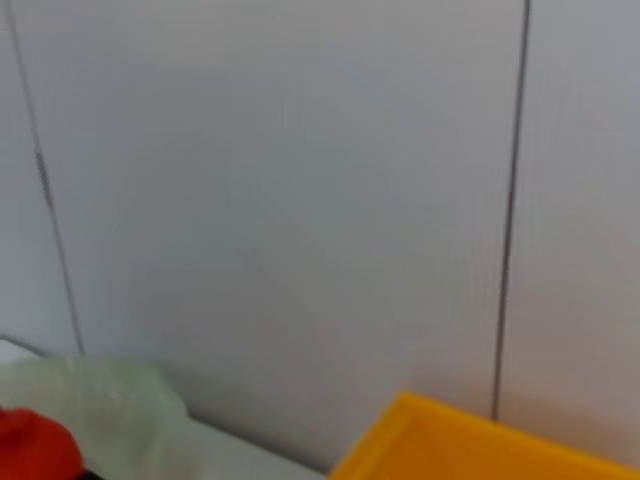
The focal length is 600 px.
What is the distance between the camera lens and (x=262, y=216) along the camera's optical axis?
0.42m

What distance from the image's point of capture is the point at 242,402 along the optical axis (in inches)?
19.72

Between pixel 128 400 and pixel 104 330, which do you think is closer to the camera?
pixel 128 400

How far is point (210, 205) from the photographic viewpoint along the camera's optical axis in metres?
0.44

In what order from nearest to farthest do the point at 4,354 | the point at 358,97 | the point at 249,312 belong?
1. the point at 358,97
2. the point at 249,312
3. the point at 4,354

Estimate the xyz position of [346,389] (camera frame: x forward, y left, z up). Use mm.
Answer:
(436, -14, -107)

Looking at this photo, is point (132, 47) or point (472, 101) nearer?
point (472, 101)

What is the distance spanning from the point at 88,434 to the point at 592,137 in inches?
17.01

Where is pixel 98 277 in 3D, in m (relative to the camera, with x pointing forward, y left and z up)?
(0.544, 0.204, -0.032)

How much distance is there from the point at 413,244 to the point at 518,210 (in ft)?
0.22

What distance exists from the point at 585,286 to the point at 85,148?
15.12 inches

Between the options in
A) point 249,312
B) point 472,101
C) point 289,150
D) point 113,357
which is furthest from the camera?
point 113,357

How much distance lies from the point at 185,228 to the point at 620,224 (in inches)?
11.85

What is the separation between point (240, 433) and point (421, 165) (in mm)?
294

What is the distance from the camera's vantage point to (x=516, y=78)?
30.4cm

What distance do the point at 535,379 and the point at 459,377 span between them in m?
0.05

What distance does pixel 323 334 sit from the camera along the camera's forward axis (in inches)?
16.91

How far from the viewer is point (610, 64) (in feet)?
0.92

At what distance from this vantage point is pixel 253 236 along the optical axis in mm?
431

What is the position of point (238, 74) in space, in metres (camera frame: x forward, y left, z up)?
(0.389, 0.057, 0.107)

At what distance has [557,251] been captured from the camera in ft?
1.06

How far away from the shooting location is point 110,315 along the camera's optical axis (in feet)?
1.82

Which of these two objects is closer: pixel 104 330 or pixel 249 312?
pixel 249 312
